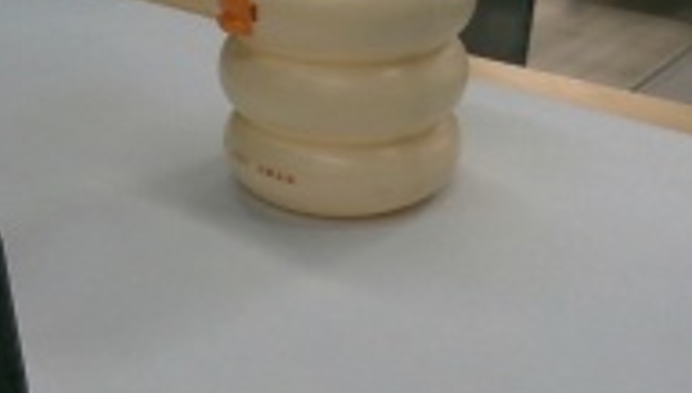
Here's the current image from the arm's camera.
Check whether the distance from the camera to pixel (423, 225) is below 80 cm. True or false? true
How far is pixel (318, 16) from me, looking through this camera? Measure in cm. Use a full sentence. From the lens, pixel (318, 16) is about 28.1 cm away.
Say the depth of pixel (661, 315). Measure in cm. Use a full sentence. Seen from the camera, pixel (661, 315) lies at a depth of 27.0 cm.
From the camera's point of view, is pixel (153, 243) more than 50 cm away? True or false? false
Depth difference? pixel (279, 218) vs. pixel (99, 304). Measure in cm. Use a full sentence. The additional distance from the camera to pixel (279, 218), beyond pixel (99, 304), is 5.6 cm.
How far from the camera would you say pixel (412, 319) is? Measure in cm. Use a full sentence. In this image, the depth of pixel (412, 319) is roughly 26.7 cm.
